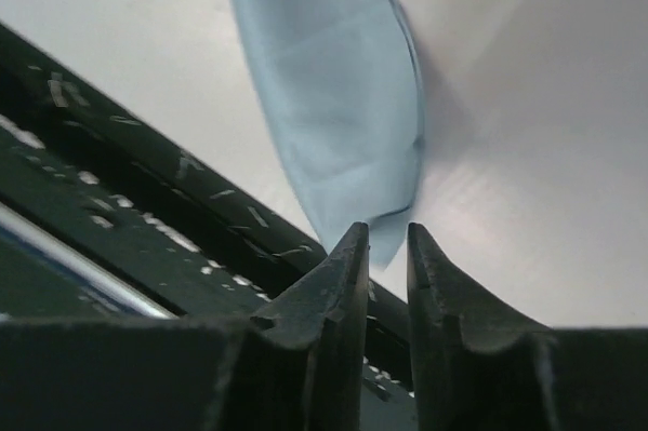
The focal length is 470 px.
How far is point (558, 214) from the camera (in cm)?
17.2
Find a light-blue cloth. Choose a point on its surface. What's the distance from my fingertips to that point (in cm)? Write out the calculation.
Where the fingertips would meet: pixel (386, 231), depth ≈ 14.9 cm
Light-blue cloth: pixel (322, 28), depth ≈ 15.8 cm
Forward = object depth − fingertip depth = 15.8 − 14.9 = 0.9 cm
Right of the fingertips ≈ -2.2 cm
Down from the fingertips ≈ -6.8 cm
Total distance = √(forward² + right² + down²) = √(0.9² + (-2.2)² + (-6.8)²) = 7.2 cm
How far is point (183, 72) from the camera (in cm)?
17.5
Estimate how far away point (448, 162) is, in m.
0.171
